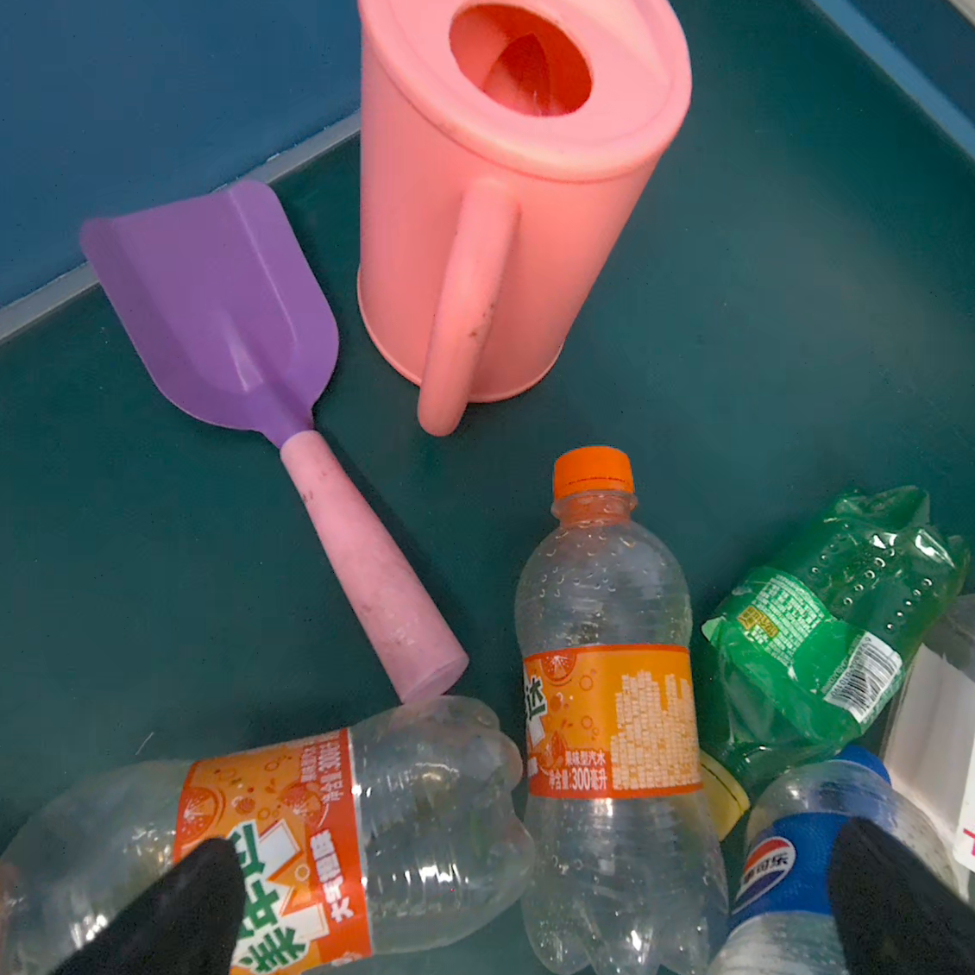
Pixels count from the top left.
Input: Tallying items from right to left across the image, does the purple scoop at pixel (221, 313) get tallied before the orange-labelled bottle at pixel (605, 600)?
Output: No.
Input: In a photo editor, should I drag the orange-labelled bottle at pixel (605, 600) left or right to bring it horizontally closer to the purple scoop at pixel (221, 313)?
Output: Left.
